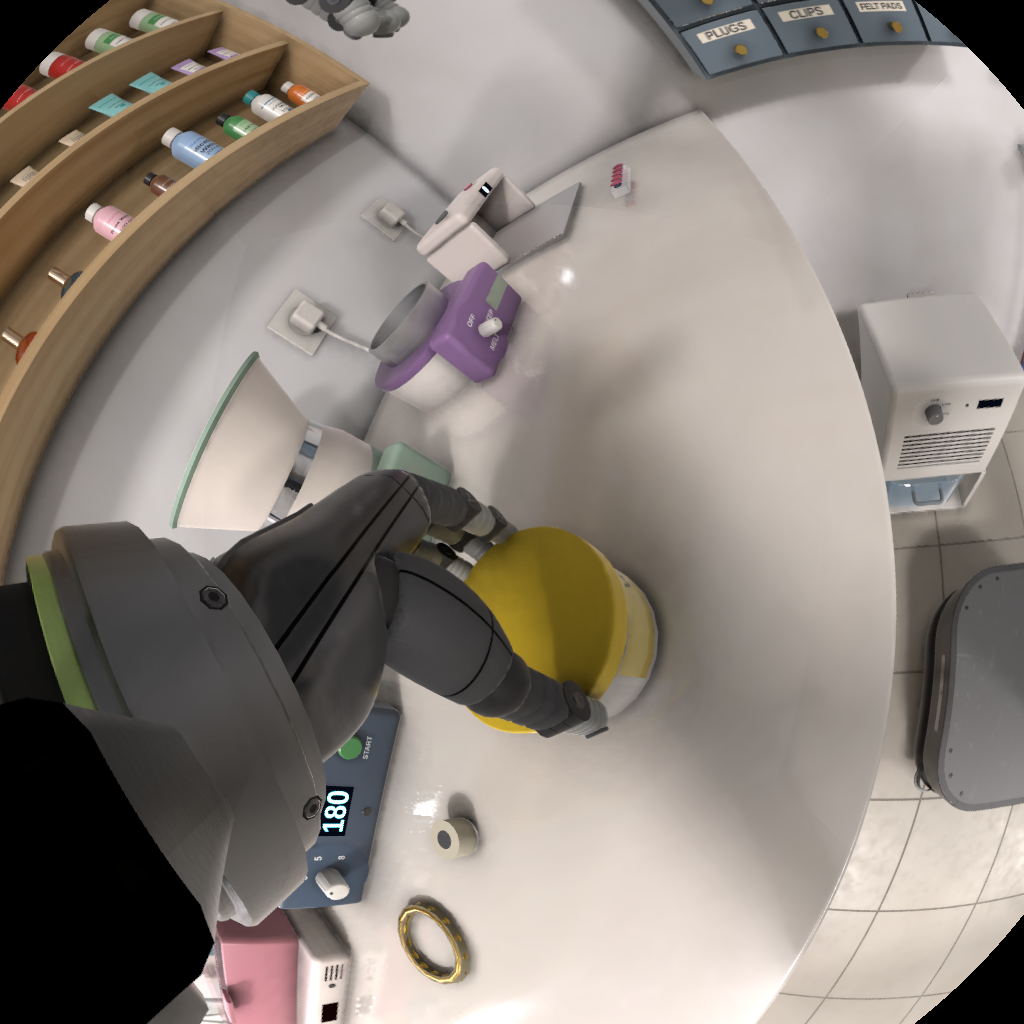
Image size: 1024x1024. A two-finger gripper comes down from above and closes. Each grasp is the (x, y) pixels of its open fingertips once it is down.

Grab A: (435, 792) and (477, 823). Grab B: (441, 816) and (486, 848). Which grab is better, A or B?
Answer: B

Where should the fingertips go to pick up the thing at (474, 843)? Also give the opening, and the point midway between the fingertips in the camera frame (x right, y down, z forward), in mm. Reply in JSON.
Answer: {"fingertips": [[451, 801], [471, 871]], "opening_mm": 46, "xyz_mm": [-29, 186, 170]}

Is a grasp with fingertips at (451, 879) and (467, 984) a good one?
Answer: No

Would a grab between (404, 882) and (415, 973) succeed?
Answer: No

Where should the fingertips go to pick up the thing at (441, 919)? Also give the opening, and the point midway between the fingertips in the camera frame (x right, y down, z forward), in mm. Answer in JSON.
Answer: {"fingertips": [[408, 890], [465, 993]], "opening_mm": 87, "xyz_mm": [-50, 277, 138]}

